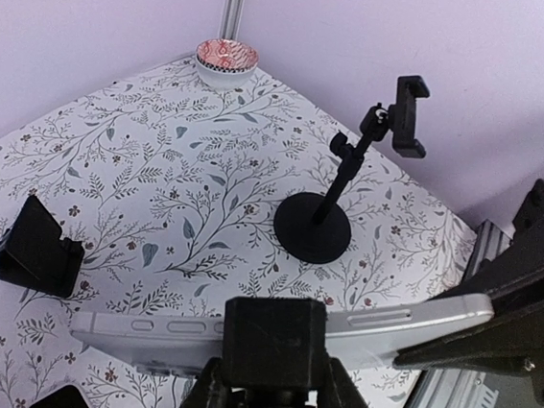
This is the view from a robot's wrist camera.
<question>How far apart are the spot at pixel (265, 13) and the spot at pixel (369, 173) in real space, point to point? Answer in a sentence.</question>
<answer>I'd say 428 millimeters.</answer>
<question>How far apart are the spot at pixel (182, 197) and the spot at pixel (122, 95) in real space, point to point? Answer in a sentence.</question>
<answer>I'd say 265 millimeters.</answer>
<question>How far apart are the spot at pixel (11, 64) and the spot at pixel (226, 115) in real space, point to point? Answer in a sentence.</question>
<answer>I'd say 389 millimeters.</answer>
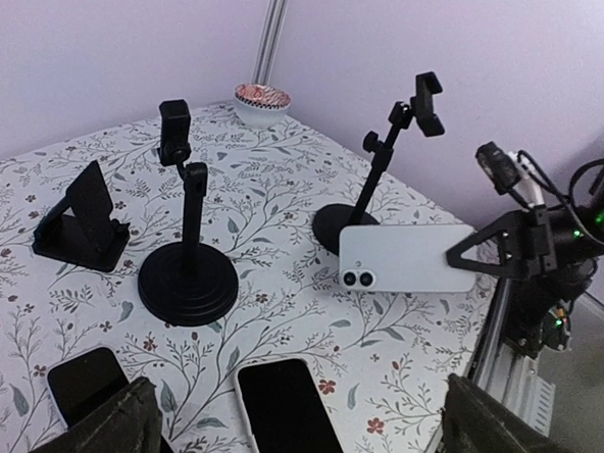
<question>How far apart are the spot at pixel (533, 332) and the spot at pixel (534, 143) in real space, point to point? Answer in a sentence.</question>
<answer>I'd say 355 millimeters.</answer>
<question>How far apart are the spot at pixel (93, 219) and the spot at pixel (6, 330) in real space, point to point? Answer in a sentence.</question>
<answer>I'd say 153 millimeters.</answer>
<question>How far apart are the spot at pixel (489, 175) and the spot at pixel (123, 50) in real space, point to point? Answer in a sentence.</question>
<answer>I'd say 620 millimeters.</answer>
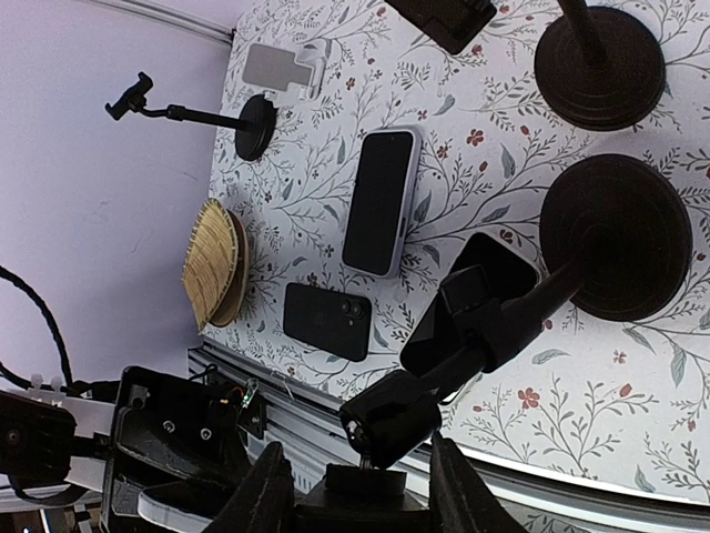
<question>How far apart are the spot at pixel (587, 168) and the spot at pixel (301, 150) in real space, point to point? Answer in a sentence.</question>
<answer>I'd say 373 millimeters.</answer>
<question>How far apart are the spot at pixel (242, 154) and the spot at pixel (87, 149) in real space, point to point? Answer in a sentence.</question>
<answer>I'd say 337 millimeters.</answer>
<question>How far apart are the spot at pixel (446, 380) and the spot at pixel (629, 161) in real space, point to point? Answer in a sentence.</question>
<answer>I'd say 184 millimeters.</answer>
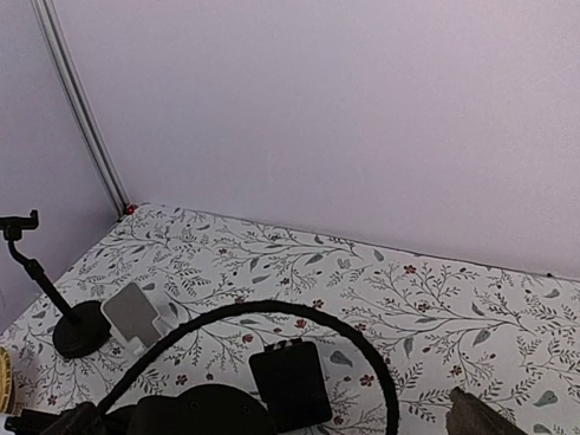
<question>How far apart are the spot at pixel (533, 339) and the spot at pixel (121, 420) in real space, point to point? Answer in a sentence.</question>
<answer>I'd say 465 millimeters.</answer>
<question>How far apart are the spot at pixel (249, 404) and the spot at pixel (431, 56) in real space, point to point? Answer in a sentence.</question>
<answer>I'd say 421 millimeters.</answer>
<question>How far apart are the spot at pixel (320, 234) and the spot at pixel (66, 387) in real space, point to point? Answer in a sentence.</question>
<answer>I'd say 473 millimeters.</answer>
